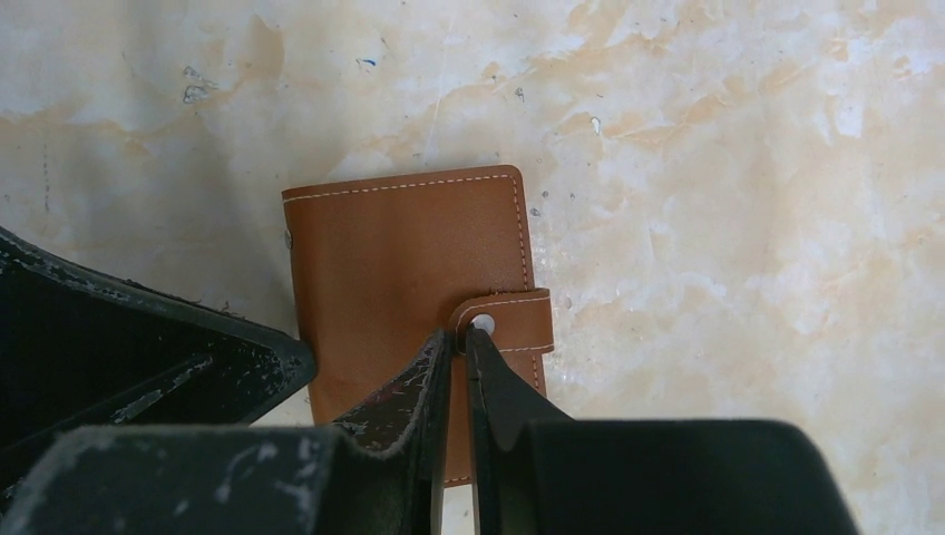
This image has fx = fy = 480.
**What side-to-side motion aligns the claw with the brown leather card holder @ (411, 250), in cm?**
Left: 1.6 cm.

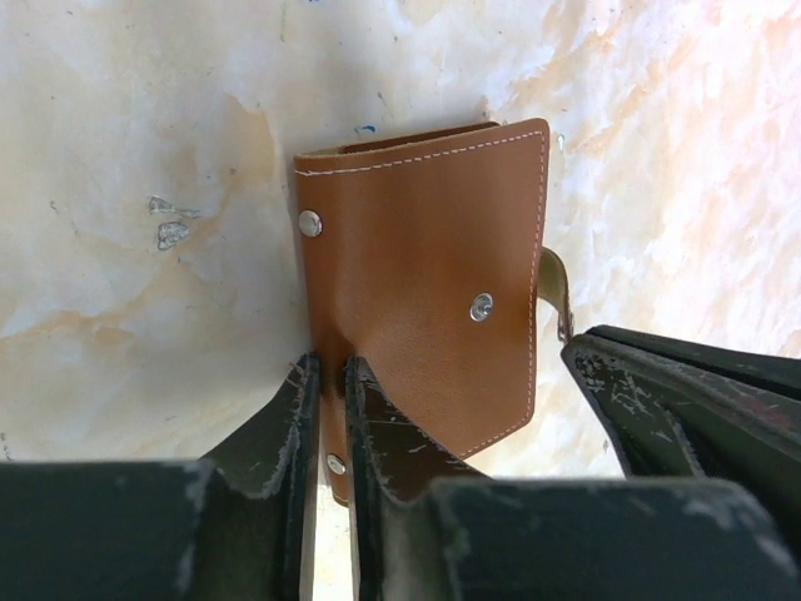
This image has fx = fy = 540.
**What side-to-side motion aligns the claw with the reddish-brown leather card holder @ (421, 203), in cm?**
Right: 2.4 cm.

